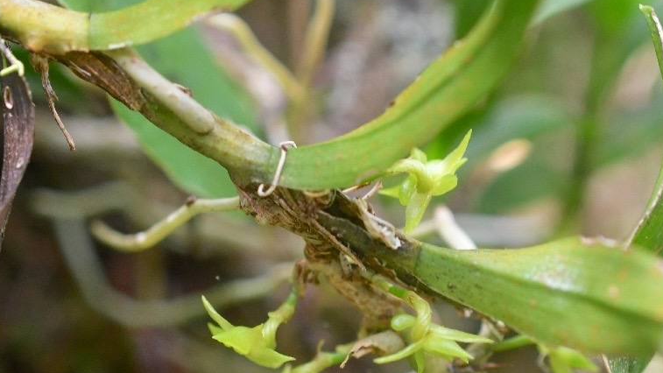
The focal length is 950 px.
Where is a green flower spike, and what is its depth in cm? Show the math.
Location: (428, 336)
Edge pixels: (391, 327), (490, 342)
Size in the image = sqrt((490 - 391)^2 + (342 - 327)^2) = 100 px
Actual size ≈ 1.5 cm
Distance from the camera = focal length * actual size / size in the image = 950 * 1.5 / 100 = 14.2 cm
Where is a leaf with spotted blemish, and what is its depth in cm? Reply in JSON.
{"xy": [570, 292], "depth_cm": 12.0}
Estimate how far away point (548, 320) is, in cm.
12.2
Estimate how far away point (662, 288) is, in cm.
11.0
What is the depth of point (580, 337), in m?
0.118
